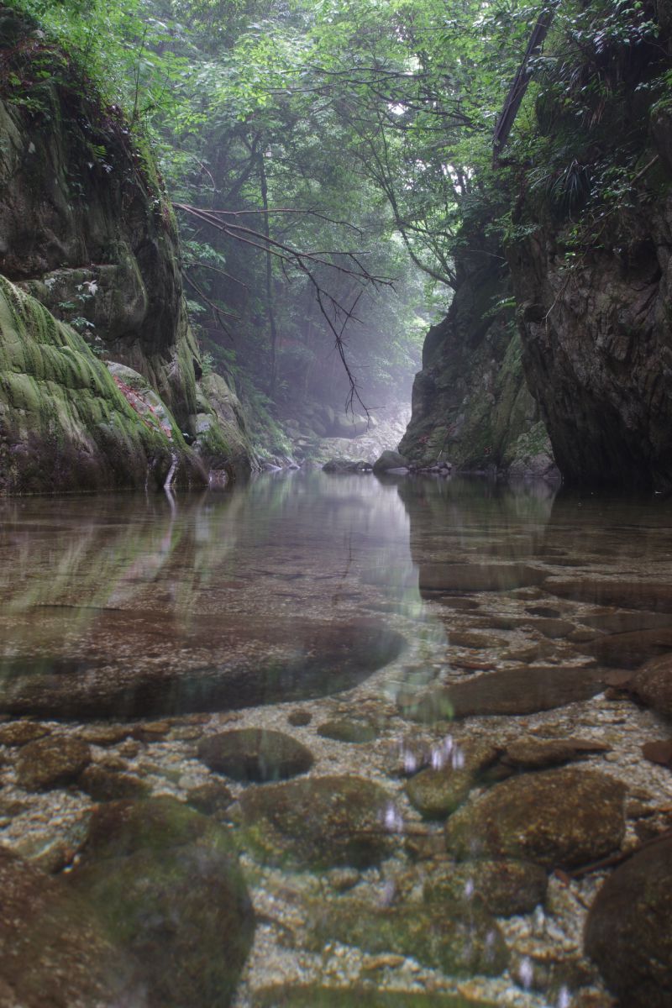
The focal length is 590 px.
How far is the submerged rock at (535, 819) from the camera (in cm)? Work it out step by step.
Endpoints: (450, 816), (625, 829)
Physical size ~ 24.2 cm
Size in the image = sqrt((625 - 450)**2 + (829 - 816)**2) = 175 px
Depth = focal length * physical size / size in the image = 590 * 24.2 / 175 = 81.6 cm
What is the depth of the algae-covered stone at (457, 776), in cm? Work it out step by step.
Endpoints: (419, 813), (495, 746)
Physical size ~ 16.3 cm
Size in the image = sqrt((495 - 419)**2 + (813 - 746)**2) = 101 px
Depth = focal length * physical size / size in the image = 590 * 16.3 / 101 = 95.2 cm
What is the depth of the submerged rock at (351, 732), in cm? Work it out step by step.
Endpoints: (318, 726), (377, 736)
Physical size ~ 11.3 cm
Size in the image = sqrt((377 - 318)**2 + (736 - 726)**2) = 60 px
Depth = focal length * physical size / size in the image = 590 * 11.3 / 60 = 111.1 cm
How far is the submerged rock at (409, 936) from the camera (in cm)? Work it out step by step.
Endpoints: (312, 926), (507, 948)
Physical size ~ 21.7 cm
Size in the image = sqrt((507 - 312)**2 + (948 - 926)**2) = 196 px
Depth = focal length * physical size / size in the image = 590 * 21.7 / 196 = 65.3 cm
